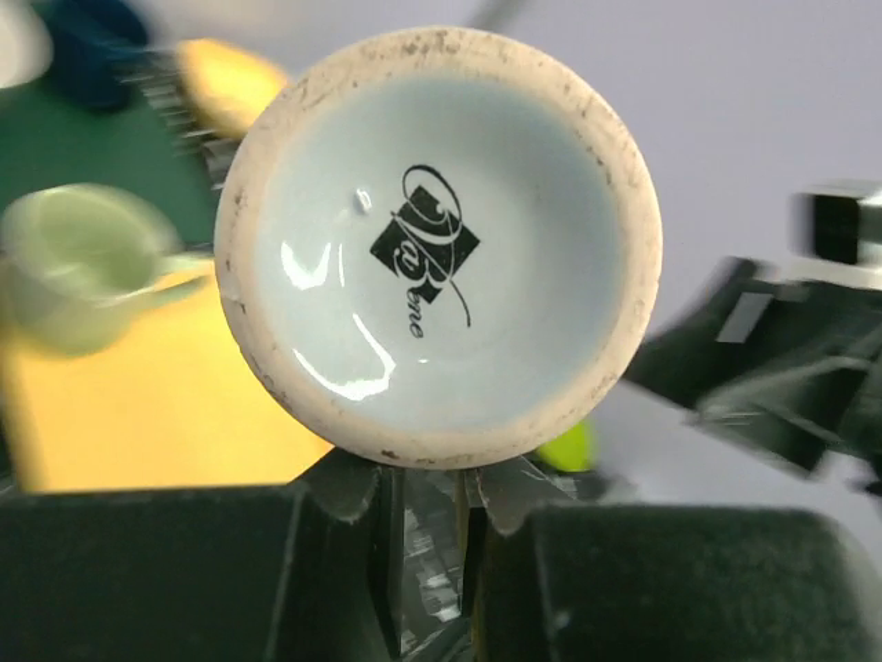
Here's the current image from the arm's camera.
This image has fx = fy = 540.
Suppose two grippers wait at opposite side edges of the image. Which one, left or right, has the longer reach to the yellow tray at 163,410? right
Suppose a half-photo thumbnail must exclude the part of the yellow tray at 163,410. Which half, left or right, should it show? right
